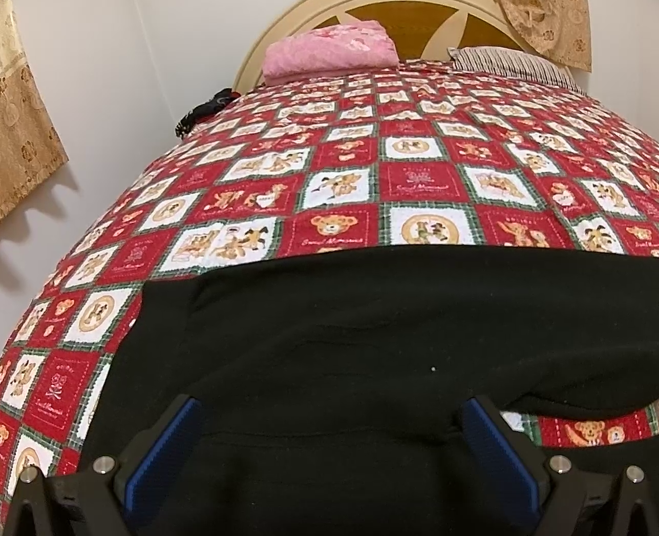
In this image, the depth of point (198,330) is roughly 8 inches.
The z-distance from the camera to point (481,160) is 14 inches.
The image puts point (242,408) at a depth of 6 inches.
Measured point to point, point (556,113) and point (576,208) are 20 inches apart.
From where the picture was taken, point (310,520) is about 4 inches away.
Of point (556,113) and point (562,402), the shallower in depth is point (562,402).
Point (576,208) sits 10 inches from the camera.
